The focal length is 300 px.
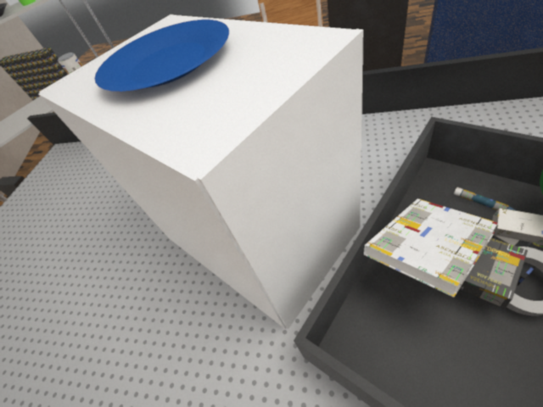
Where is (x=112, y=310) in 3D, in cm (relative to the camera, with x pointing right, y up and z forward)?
(-37.9, -25.6, 70.7)

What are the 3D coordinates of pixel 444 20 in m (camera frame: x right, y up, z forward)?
(1.202, 1.273, 2.065)

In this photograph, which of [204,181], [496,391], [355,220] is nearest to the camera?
[204,181]

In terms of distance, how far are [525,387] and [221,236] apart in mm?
525

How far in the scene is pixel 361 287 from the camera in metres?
0.61

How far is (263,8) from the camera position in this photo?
6.513 ft

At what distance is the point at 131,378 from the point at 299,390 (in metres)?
0.34

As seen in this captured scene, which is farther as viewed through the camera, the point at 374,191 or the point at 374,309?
the point at 374,191

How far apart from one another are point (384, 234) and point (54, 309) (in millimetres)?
805

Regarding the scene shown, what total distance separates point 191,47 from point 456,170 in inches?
26.32

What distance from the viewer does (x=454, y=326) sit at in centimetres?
53.0

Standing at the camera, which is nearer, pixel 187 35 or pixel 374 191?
pixel 187 35

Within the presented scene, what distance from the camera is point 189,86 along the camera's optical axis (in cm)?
37.8

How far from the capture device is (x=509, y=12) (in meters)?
1.98

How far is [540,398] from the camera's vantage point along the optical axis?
1.464 feet

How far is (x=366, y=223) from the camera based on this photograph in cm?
56.5

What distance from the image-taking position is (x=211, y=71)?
1.278 ft
